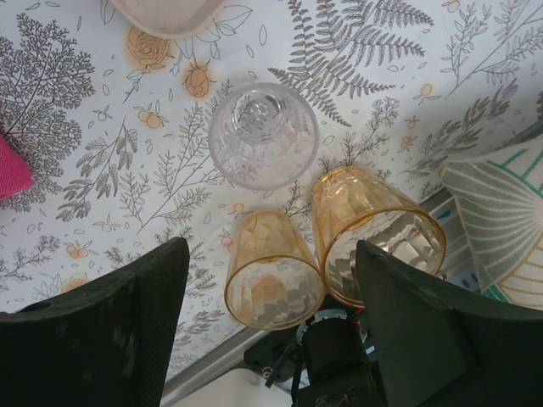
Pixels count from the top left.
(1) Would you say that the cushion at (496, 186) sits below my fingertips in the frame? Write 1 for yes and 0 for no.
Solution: 0
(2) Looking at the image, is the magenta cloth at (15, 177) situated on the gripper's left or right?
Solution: left
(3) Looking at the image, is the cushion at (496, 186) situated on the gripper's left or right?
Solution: right
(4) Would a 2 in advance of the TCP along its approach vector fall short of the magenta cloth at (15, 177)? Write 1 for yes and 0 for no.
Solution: 1
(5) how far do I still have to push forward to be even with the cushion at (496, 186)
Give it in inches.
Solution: ~2.4 in
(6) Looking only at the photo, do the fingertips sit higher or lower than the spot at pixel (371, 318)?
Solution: higher
